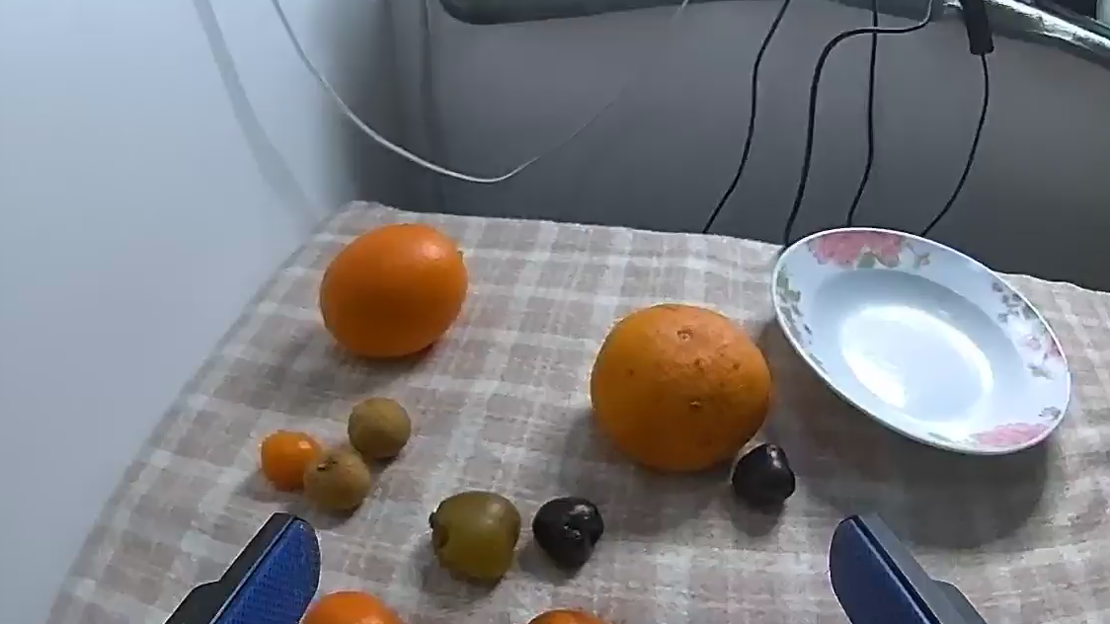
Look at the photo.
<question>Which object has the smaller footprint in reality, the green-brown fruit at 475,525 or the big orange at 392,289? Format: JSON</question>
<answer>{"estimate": "green-brown fruit"}</answer>
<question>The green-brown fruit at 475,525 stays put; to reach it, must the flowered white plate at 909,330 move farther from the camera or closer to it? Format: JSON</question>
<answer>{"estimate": "closer"}</answer>
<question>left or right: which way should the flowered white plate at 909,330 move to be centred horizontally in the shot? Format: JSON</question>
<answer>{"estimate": "left"}</answer>
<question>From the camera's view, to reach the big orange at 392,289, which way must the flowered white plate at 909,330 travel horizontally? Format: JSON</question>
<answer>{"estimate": "left"}</answer>
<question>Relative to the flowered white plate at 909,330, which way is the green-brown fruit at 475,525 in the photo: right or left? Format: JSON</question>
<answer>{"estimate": "left"}</answer>
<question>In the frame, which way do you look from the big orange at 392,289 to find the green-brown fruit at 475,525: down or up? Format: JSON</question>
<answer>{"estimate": "down"}</answer>
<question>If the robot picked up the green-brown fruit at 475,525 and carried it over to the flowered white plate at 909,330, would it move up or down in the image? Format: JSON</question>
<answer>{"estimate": "up"}</answer>
